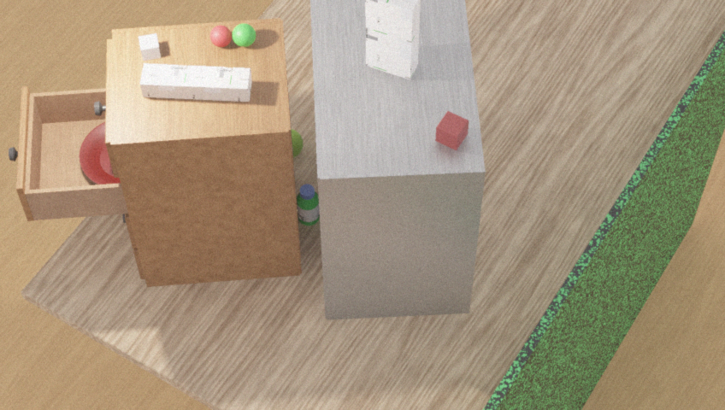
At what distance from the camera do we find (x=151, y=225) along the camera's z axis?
2.801 metres

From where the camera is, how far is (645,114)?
322.4 cm

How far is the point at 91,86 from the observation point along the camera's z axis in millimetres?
4448

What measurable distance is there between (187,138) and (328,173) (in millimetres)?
261

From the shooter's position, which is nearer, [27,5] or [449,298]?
[449,298]

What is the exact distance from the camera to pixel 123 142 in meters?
2.577

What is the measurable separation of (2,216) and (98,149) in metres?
1.436

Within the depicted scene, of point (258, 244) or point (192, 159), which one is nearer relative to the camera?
point (192, 159)

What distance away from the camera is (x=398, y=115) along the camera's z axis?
8.537 ft

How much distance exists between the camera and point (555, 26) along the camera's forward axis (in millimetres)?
3365

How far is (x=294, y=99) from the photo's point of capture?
3.252 m

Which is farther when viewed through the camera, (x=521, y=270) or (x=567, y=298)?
(x=521, y=270)

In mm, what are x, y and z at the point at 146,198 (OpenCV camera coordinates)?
(-401, -12, 2723)

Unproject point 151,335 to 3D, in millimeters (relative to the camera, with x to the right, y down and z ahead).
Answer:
(-420, 260, 2927)

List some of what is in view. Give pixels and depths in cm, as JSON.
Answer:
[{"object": "box", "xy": [196, 82], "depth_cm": 260.1}, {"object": "block", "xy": [150, 47], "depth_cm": 265.3}]

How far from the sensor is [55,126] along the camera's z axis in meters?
2.896

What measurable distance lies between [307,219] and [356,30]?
49.7 centimetres

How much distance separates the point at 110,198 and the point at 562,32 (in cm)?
117.8
